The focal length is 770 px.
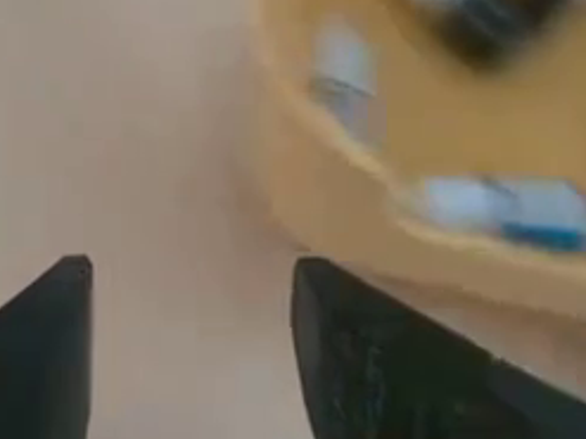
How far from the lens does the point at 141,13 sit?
209mm

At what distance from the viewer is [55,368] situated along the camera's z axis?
0.074 meters

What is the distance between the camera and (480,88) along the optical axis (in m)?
0.222

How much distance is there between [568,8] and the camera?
0.221 m

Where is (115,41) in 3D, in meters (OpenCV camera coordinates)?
(-0.049, -0.049, 0.205)

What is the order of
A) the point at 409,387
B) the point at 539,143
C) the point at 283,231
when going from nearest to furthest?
1. the point at 409,387
2. the point at 283,231
3. the point at 539,143

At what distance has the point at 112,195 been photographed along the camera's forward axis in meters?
0.189

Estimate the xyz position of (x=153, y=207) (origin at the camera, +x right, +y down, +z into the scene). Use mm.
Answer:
(-35, -3, 190)

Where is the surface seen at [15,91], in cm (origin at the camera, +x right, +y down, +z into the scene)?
(-7.3, -3.4, 19.3)

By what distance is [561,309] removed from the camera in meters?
0.197

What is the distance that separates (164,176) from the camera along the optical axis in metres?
0.194

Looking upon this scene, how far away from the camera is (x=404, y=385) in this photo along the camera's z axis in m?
0.080

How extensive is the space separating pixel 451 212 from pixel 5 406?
0.152 meters

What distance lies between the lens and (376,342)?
0.086 metres

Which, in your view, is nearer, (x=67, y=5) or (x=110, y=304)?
(x=110, y=304)

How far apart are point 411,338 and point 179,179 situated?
4.64 inches

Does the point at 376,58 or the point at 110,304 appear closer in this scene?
the point at 110,304

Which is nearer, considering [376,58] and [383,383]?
[383,383]

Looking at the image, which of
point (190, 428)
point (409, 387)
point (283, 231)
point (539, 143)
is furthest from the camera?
point (539, 143)

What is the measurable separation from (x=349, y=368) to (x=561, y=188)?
0.137m

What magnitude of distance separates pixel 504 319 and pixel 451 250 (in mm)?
50

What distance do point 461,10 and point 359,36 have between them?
0.089 feet
